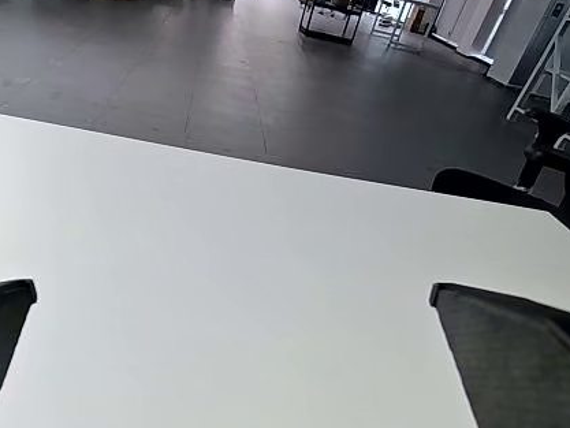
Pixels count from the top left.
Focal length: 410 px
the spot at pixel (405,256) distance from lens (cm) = 39.4
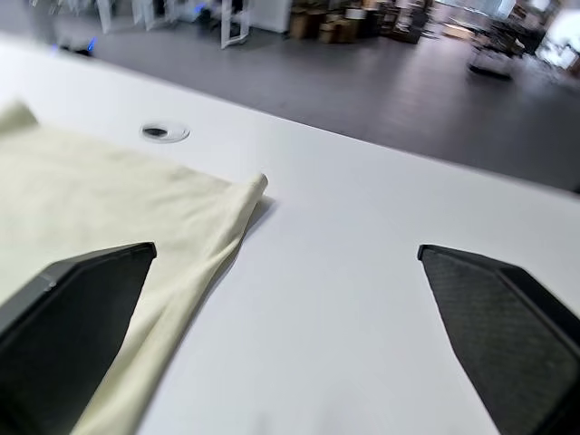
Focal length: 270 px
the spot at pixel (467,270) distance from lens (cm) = 7.4
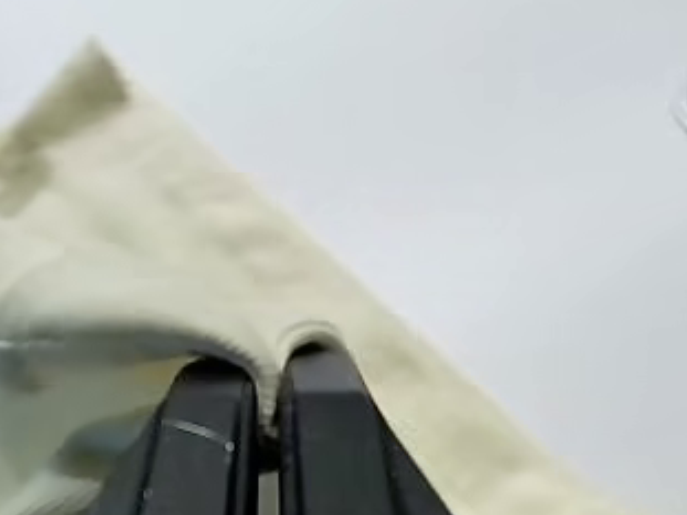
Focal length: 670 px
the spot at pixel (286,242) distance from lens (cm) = 24.5
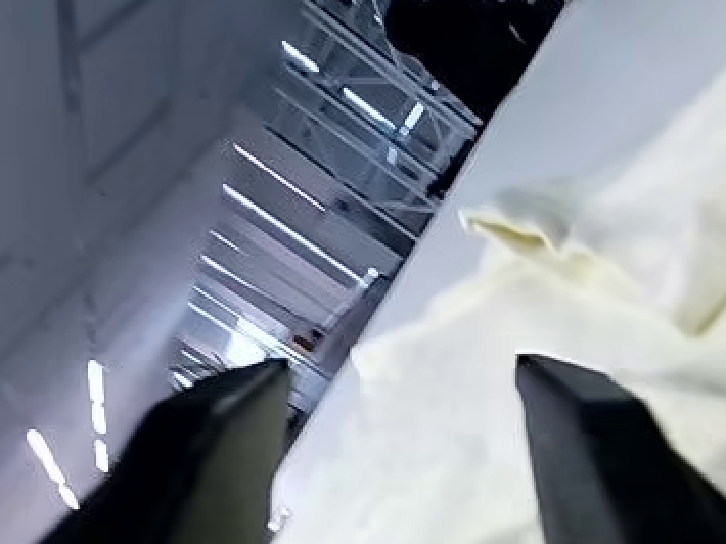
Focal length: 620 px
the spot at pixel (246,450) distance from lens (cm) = 7.9
